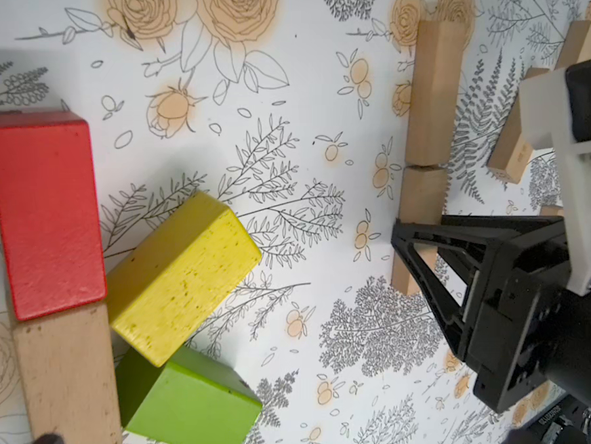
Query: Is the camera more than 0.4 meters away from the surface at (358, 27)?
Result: No.
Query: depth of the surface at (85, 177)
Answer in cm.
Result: Roughly 13.8 centimeters.
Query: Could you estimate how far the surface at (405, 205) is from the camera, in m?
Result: I'd say 0.275 meters.
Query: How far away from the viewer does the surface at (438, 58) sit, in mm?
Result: About 243 millimeters from the camera.
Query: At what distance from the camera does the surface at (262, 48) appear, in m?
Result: Depth: 0.193 meters.
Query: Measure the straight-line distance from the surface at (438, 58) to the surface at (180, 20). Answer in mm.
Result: About 145 millimeters apart.
